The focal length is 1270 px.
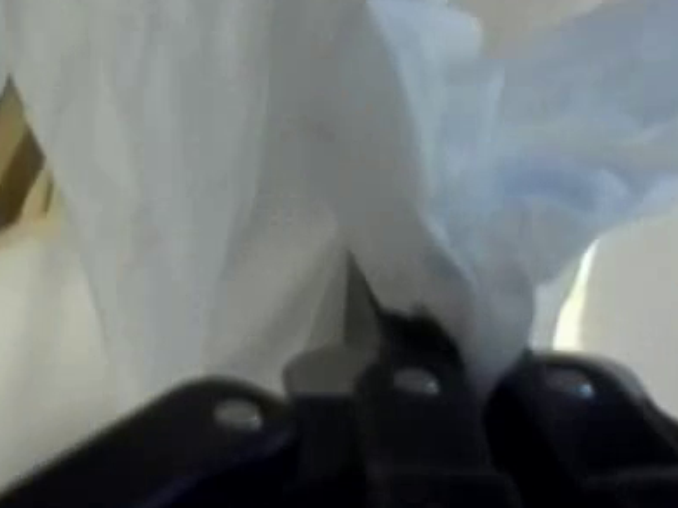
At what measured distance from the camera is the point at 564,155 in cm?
15.2

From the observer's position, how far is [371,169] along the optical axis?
5.95 inches

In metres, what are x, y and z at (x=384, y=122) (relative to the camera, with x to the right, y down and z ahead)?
(0.005, -0.015, 0.148)

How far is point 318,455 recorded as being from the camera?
126 mm

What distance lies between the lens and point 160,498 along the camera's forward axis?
10.7 cm

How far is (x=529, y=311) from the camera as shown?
5.70 inches

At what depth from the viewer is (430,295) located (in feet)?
0.486

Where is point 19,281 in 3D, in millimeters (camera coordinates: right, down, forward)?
(-95, 8, 371)

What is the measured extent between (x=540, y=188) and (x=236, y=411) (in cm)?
4.9

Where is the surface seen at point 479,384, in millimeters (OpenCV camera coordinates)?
(14, 14, 138)

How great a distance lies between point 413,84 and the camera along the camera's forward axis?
0.481 ft

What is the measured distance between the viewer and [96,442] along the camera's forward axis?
0.116 metres

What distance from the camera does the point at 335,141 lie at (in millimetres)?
156

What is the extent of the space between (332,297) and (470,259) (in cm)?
2.5
